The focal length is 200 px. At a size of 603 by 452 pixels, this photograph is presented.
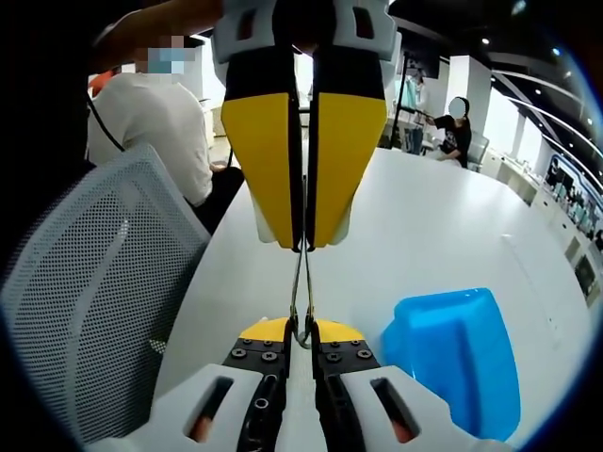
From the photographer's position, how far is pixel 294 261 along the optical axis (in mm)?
227

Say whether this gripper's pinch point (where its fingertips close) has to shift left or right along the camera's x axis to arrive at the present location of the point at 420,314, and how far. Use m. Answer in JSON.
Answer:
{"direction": "right", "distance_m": 0.092}

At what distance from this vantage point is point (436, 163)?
59.2 centimetres

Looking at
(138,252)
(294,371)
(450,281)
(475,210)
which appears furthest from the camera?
(475,210)

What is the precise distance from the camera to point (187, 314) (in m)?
0.162

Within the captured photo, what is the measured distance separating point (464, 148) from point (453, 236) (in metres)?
1.971

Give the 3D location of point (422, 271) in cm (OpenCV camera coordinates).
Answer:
(15.0, 5.2, 21.7)

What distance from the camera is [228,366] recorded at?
0.185ft

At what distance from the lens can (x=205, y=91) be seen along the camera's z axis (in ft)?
10.297

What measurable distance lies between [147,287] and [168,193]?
11.2 cm

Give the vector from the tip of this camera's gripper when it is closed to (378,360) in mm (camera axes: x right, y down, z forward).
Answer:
(61, 52, 13)

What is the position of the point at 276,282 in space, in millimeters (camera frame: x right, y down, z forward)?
(-29, 54, 204)

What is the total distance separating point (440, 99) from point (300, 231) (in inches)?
177.06

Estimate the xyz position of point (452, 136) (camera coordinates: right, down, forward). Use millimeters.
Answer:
(1522, -966, 1445)

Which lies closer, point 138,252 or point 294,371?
point 294,371

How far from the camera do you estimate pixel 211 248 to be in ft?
0.773

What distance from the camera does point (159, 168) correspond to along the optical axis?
0.183 metres

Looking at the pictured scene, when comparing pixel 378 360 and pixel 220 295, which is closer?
pixel 378 360

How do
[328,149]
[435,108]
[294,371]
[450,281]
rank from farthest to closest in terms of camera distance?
1. [435,108]
2. [450,281]
3. [294,371]
4. [328,149]

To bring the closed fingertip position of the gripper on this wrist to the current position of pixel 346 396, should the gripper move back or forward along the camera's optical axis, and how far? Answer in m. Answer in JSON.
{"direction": "back", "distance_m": 0.082}

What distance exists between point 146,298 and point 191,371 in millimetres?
93

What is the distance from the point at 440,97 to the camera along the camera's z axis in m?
2.559

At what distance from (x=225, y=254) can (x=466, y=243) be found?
1.240 ft

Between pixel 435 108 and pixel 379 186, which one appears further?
pixel 435 108

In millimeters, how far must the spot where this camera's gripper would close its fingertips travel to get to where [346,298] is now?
76

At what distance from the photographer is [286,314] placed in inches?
6.90

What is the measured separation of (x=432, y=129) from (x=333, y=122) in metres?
3.660
